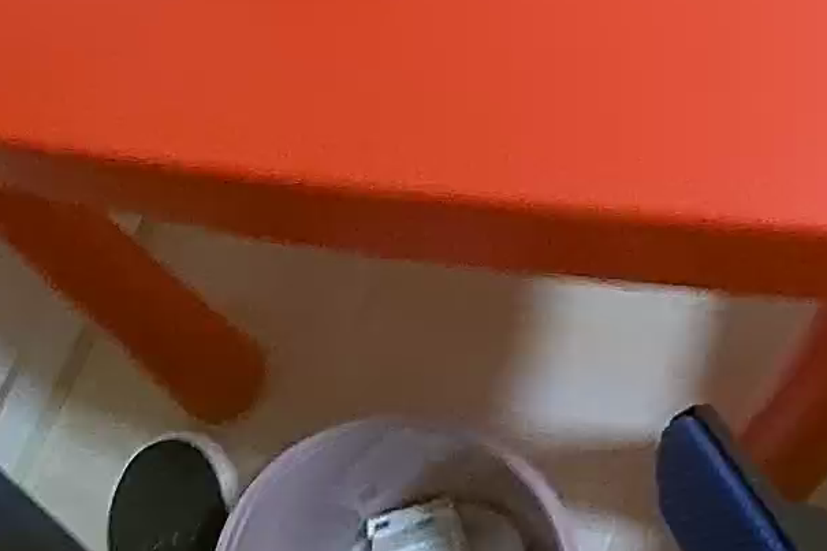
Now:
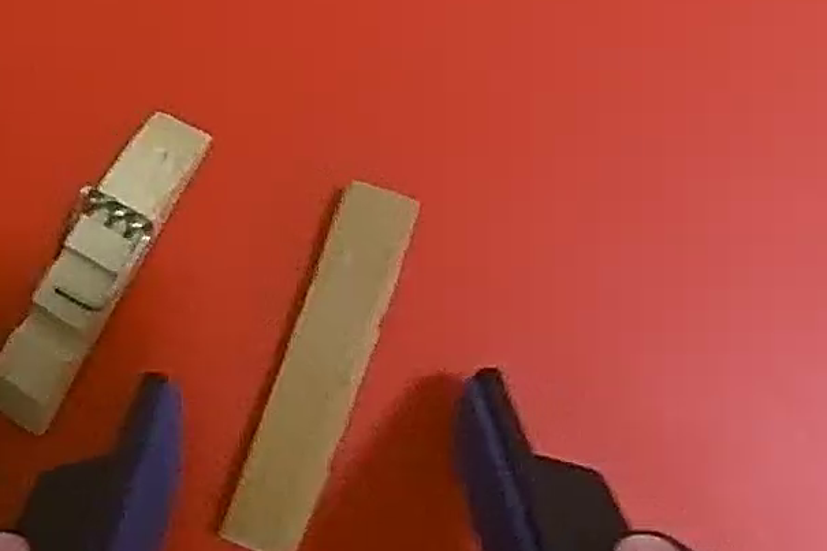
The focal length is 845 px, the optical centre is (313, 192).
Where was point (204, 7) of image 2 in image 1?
out of view
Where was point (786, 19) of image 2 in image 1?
out of view
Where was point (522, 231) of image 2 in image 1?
out of view
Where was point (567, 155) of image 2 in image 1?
out of view
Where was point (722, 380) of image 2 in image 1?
out of view
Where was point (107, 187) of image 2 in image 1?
out of view
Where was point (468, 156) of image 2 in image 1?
out of view
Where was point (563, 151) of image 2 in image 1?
out of view
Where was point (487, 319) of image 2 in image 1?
out of view
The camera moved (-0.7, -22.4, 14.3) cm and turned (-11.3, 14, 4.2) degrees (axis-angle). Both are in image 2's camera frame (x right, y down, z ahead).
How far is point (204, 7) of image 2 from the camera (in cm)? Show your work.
Match in image 1: out of view, so can't triangulate
Depth ≈ 15.5 cm
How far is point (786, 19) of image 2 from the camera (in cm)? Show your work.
Match in image 1: out of view, so can't triangulate
Depth ≈ 14.1 cm
